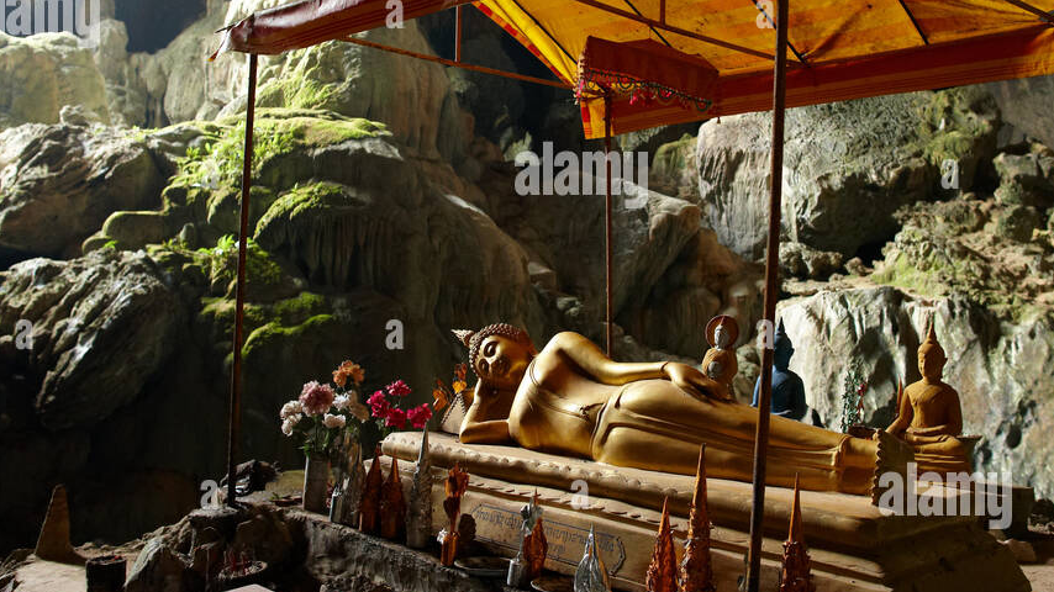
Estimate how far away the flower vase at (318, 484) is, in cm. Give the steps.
Endpoints: (318, 456), (314, 512)
Actual size ≈ 33.1 cm
Size in pixels = √((318 − 314)² + (512 − 456)²) = 56 px
Focal length ≈ 920 px
Depth = focal length × actual size ÷ size in pixels = 920 × 33.1 ÷ 56 = 543.8 cm
